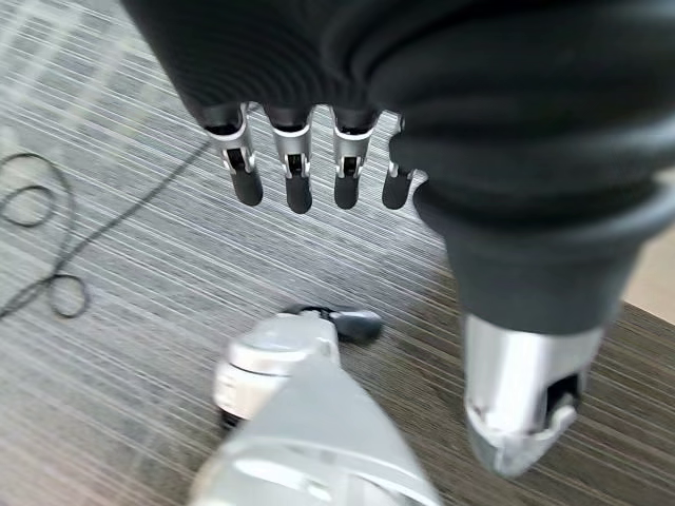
Question: Determine whether pixel column 73, row 396 is positioned at a distance of less than 100 cm from the camera. Write 1 for yes and 0 for no.
Answer: 1

Question: Check whether the distance from the camera to pixel column 306, row 229 is below 92 cm. Write 1 for yes and 0 for no.
Answer: 1

Question: Along the viewing direction, how far away is pixel column 347, row 239? I need it in cm. Leave out the unit.
Answer: 65.5

Question: Compute the depth difference, pixel column 246, row 330 minus pixel column 527, row 83. I need it in cm. Leave out the unit.
Answer: 59.6

Question: For the log: distance between pixel column 7, row 385 and pixel column 246, row 330? I need it in cm. Leave out the unit.
Answer: 48.9

Question: Not the pixel distance, the real one: how far is pixel column 527, row 83 from pixel column 53, row 474? I need it in cm. Leave out the unit.
Answer: 90.6

Question: Give the 3D distance separating pixel column 347, row 239 and pixel column 306, row 229. I need it in cm. Leave out the unit.
Answer: 8.6

Question: Distance of pixel column 53, row 474 from the lens? I need it in cm. Leave out the unit.
Answer: 61.6

